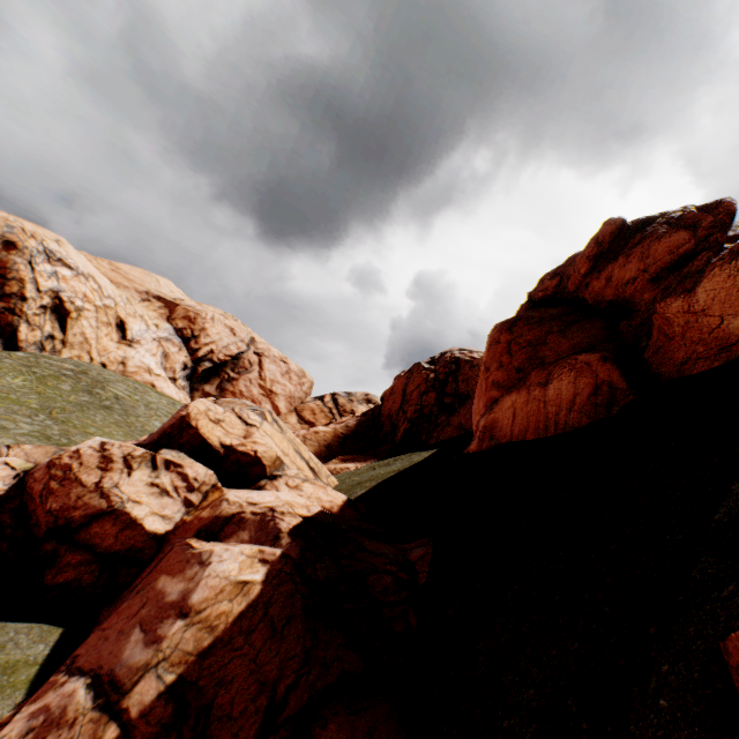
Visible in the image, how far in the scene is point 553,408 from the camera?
13312mm

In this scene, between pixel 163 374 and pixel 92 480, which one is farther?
pixel 163 374

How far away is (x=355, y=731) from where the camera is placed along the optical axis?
20.3 ft

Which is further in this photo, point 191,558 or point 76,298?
point 76,298

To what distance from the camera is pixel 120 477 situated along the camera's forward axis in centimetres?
1270

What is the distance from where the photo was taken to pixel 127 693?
20.5ft

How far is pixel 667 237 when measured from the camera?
475 inches

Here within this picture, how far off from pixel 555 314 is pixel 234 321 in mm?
59110

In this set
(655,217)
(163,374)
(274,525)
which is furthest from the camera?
(163,374)

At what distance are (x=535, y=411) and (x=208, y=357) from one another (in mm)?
51845

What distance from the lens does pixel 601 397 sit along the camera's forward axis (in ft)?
40.7

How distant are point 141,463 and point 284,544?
7.31 m

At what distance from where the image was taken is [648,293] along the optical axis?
495 inches

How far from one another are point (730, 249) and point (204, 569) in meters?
15.4

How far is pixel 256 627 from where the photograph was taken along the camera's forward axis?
7.22 m

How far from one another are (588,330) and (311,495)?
13.3 metres

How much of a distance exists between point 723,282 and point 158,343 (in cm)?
5522

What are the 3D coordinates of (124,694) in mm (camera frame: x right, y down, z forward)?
(-4145, 5491, 6242)

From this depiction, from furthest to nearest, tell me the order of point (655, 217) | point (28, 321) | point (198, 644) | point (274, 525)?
point (28, 321) → point (655, 217) → point (274, 525) → point (198, 644)

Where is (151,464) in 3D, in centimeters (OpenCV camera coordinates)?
(-798, 349, 1355)

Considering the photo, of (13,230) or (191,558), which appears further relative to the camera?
(13,230)

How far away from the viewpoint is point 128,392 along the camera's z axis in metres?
33.2

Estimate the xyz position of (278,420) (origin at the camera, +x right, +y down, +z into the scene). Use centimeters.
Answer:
(-536, 304, 2184)
